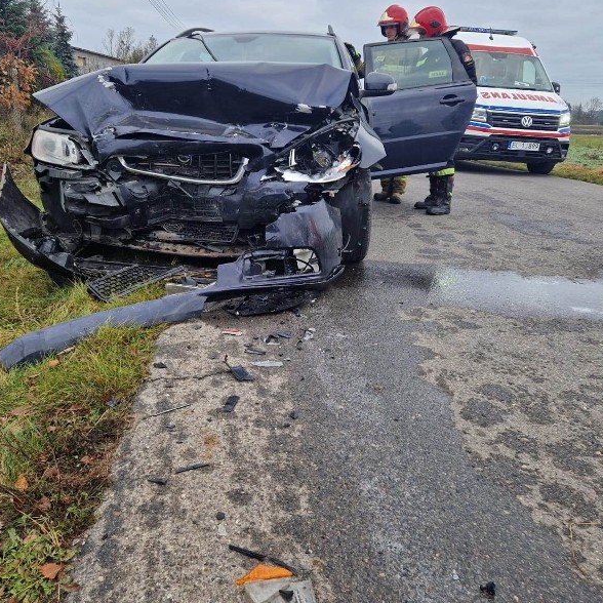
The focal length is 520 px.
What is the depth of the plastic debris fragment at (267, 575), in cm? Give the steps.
Opposite edges: (235, 583), (292, 572)
Actual span ~ 15.0 cm
Apparent span = sqrt((292 - 235)**2 + (583 - 572)**2) = 58 px
Depth = focal length * actual span / apparent span = 520 * 15.0 / 58 = 134.5 cm
